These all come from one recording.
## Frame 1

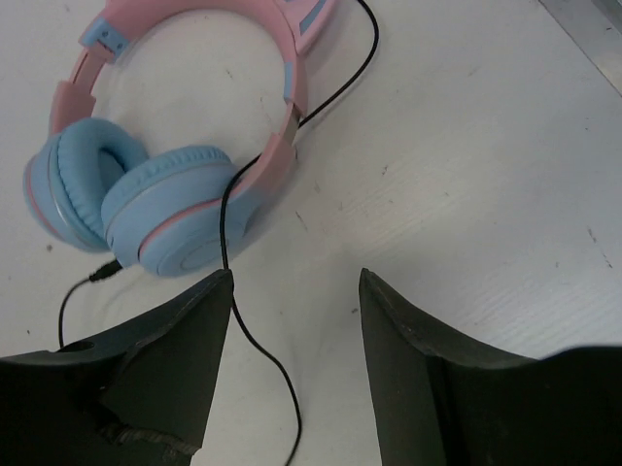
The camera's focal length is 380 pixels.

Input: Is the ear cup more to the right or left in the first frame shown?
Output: left
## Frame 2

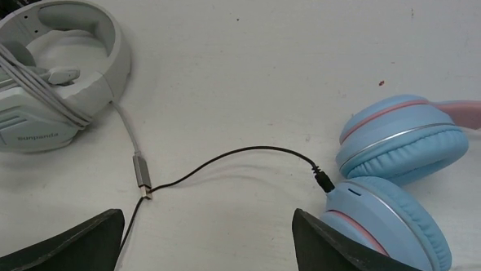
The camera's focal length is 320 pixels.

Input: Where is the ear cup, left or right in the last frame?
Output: right
